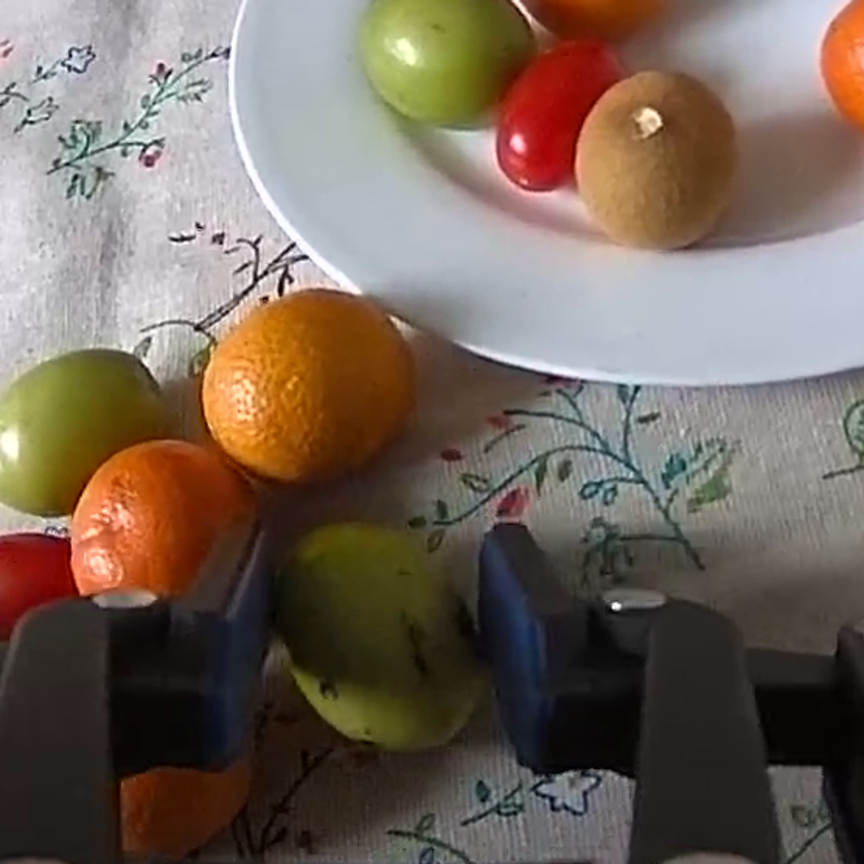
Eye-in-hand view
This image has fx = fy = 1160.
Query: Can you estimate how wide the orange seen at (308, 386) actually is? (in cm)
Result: I'd say 3.3 cm.
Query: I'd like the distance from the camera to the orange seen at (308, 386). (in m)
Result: 0.172 m from the camera.
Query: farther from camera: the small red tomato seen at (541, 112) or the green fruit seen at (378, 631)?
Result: The farther one is the small red tomato.
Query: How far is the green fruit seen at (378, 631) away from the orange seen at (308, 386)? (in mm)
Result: My estimate is 48 mm.
